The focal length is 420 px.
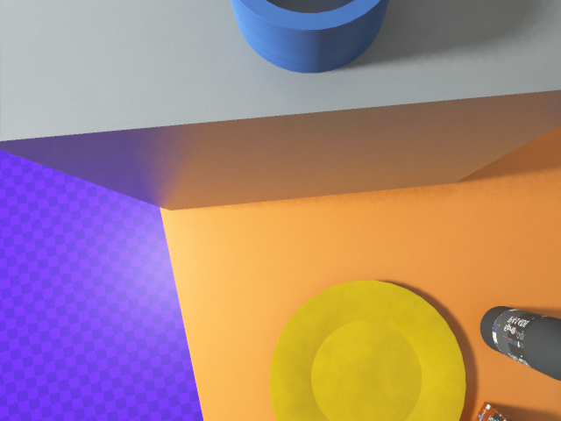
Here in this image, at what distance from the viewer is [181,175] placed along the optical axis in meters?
0.387

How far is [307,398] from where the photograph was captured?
0.540 m

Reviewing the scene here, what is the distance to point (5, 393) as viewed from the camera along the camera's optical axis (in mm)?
1384

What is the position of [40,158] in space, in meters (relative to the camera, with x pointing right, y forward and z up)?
(-0.162, 0.302, 0.036)

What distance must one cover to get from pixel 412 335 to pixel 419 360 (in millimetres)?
33

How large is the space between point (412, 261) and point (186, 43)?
0.416 meters

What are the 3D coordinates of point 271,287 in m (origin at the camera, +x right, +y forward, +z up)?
(-0.011, 0.568, -0.103)

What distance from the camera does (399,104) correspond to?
0.247m

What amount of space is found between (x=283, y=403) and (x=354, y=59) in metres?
0.442

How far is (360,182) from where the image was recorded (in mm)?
500

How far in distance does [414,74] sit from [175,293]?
1256mm

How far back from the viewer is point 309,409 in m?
0.538

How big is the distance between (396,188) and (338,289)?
0.159 m

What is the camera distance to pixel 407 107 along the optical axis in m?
0.252

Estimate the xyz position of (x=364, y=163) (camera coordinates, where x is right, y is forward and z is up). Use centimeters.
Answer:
(8.0, 39.7, 4.5)

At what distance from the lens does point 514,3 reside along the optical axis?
249mm

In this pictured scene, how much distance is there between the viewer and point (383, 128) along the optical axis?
29.1 cm
